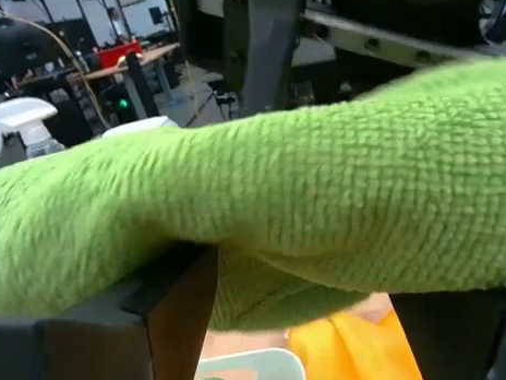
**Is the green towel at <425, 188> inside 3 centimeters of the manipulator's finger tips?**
no

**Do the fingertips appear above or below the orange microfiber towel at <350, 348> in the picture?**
above

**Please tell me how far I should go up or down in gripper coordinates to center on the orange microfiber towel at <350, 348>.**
down by 17.9 centimeters

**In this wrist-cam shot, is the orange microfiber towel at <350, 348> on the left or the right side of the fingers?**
right

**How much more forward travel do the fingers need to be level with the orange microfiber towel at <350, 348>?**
roughly 14.2 centimeters

